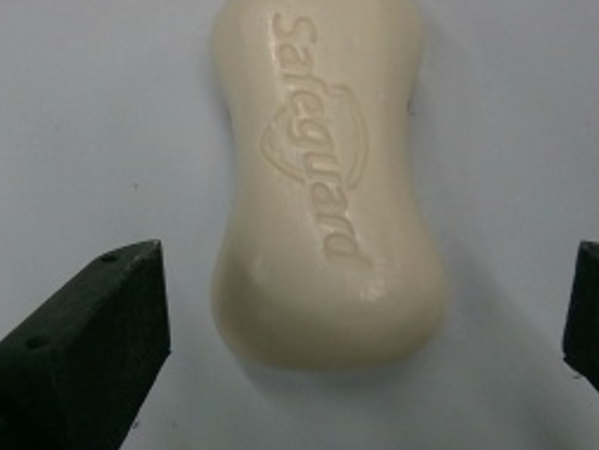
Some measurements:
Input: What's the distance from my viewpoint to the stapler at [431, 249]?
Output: I can't spot any stapler.
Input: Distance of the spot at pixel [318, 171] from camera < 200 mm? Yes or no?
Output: Yes.
